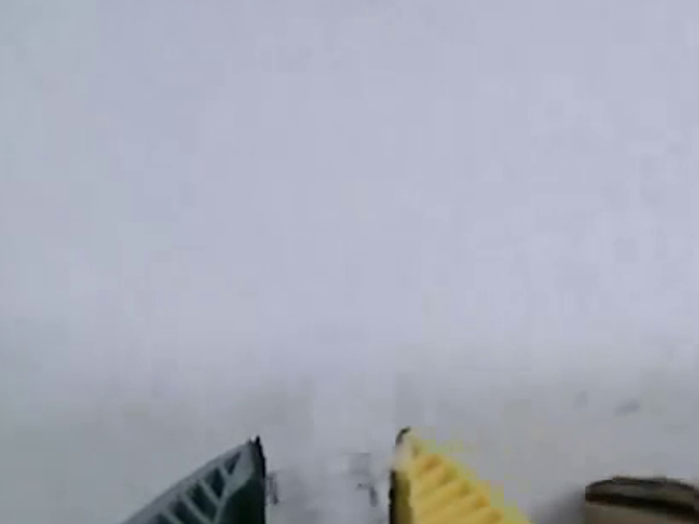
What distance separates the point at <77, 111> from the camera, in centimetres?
15.1 cm.
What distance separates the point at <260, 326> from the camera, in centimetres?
14.5 cm.
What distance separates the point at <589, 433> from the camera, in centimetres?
14.6 cm.
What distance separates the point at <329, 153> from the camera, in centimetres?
15.3 cm.
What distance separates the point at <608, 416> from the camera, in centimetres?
14.6 cm.
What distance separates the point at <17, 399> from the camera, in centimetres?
13.9 cm.
